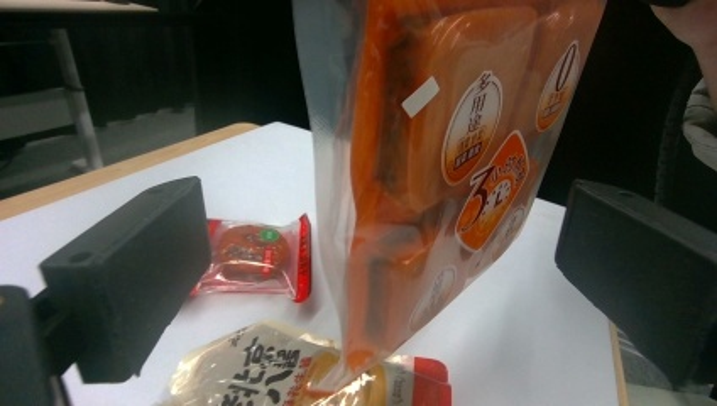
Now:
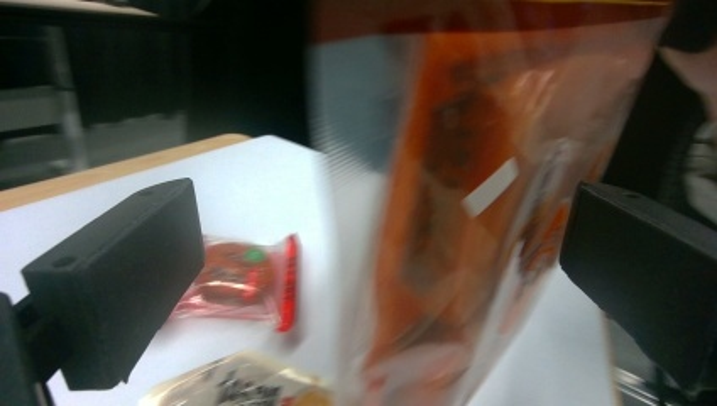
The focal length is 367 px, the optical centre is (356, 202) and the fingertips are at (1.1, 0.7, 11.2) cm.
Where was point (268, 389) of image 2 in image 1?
[288, 352]
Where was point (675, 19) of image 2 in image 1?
out of view
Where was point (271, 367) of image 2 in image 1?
[290, 333]
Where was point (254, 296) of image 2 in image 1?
[271, 272]
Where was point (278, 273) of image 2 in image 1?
[292, 250]
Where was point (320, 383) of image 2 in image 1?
[334, 345]
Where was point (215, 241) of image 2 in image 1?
[232, 224]
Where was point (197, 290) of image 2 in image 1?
[217, 268]
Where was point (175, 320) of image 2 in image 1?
[200, 296]
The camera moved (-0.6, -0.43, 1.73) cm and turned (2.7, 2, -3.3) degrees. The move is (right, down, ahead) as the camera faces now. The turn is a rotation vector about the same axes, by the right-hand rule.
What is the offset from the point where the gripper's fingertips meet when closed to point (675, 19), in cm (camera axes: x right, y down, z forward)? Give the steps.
Same point in image 1: out of view, so can't triangulate
Depth by eye: about 19.5 cm
Right of the camera: about 17.1 cm
Down from the camera: about -9.8 cm
Offset = (right, down, depth) - fingertips = (17.1, -9.8, 19.5) - (1.1, 0.7, 11.2) = (16.0, -10.5, 8.3) cm
If I closed now, would that point be between the fingertips? no
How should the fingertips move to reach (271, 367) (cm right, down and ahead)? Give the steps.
Same point in image 1: (290, 333)
Lens distortion: small
With the camera's turn undone = (290, 333) rotated by (-2.7, -2, 3.3) degrees = (267, 349)
Parallax in y = 349 - 367 = -18 px
Pixels from centre = 349 - 202 = 147 px
Depth = (focal length * move down - pixels from centre * move ahead) / parallax = (367 * (-0.43) - 147 * 1.73) / (-18) = (-157.81 - 254.31) / (-18) = -412.12 / (-18) = 22.9 cm
Right of the camera = (x - centre x) * depth / focal length = (271 - 356) * 22.9 / 367 = -5.3 cm
Down from the camera = (y - centre y) * depth / focal length = (367 - 202) * 22.9 / 367 = 10.3 cm
Offset = (right, down, depth) - fingertips = (-5.3, 10.3, 22.9) - (1.1, 0.7, 11.2) = (-6.4, 9.6, 11.7) cm
If I closed now, would that point be between the fingertips? no
